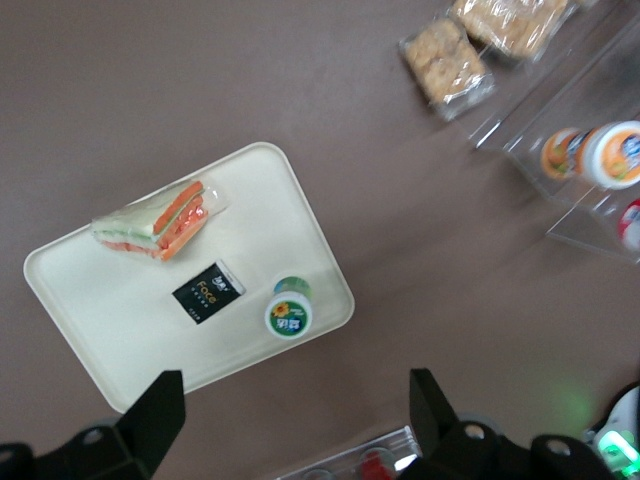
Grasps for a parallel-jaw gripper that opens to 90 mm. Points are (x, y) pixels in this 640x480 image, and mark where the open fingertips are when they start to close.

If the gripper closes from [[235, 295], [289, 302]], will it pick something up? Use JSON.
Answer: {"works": false, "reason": "finger_hits_object"}

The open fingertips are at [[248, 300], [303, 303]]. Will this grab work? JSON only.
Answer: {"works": false, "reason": "finger_hits_object"}

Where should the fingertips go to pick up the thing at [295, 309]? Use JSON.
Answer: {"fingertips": [[259, 303], [319, 311]]}

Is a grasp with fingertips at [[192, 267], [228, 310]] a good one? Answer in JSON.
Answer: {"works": true}

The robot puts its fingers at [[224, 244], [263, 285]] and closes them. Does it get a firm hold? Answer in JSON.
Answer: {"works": false, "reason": "misses"}

